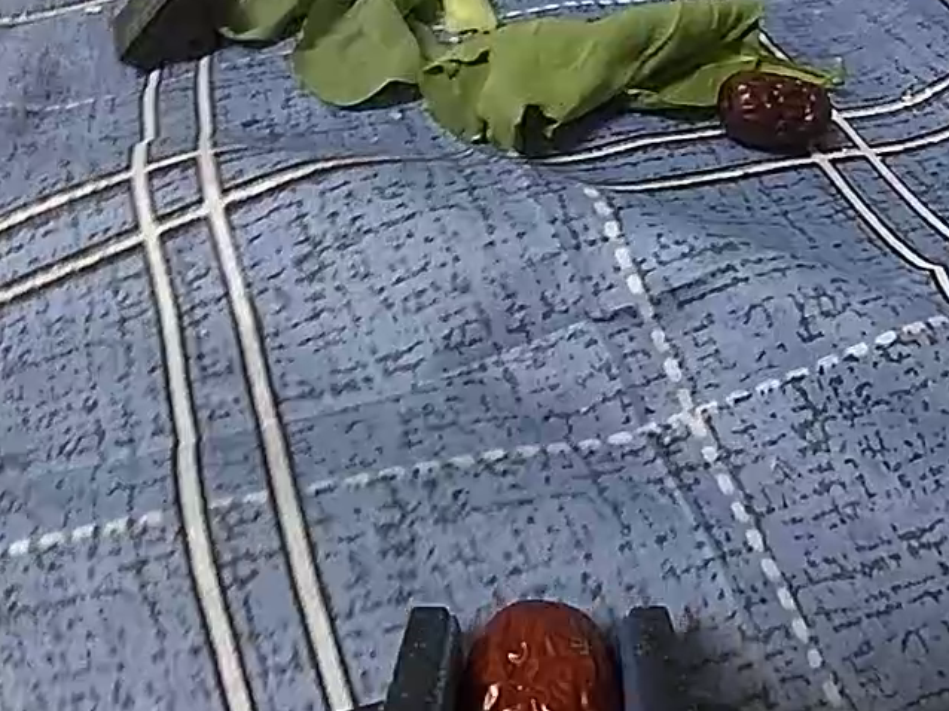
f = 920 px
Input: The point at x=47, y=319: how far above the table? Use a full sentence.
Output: The point at x=47, y=319 is 0.0 centimeters above the table.
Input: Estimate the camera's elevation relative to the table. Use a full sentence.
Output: The lens's height over the table is 12.6 centimeters.
